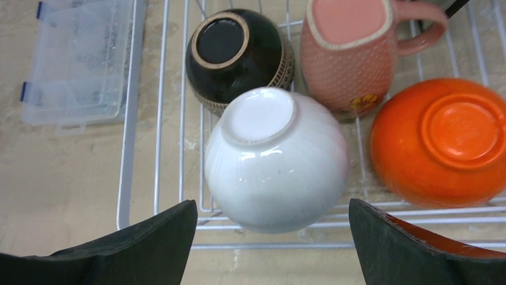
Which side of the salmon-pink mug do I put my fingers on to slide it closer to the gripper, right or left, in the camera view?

right

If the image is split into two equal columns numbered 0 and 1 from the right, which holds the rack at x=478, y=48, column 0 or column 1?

column 0

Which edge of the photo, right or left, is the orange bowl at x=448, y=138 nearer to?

right

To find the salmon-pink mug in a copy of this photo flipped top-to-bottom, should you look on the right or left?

right

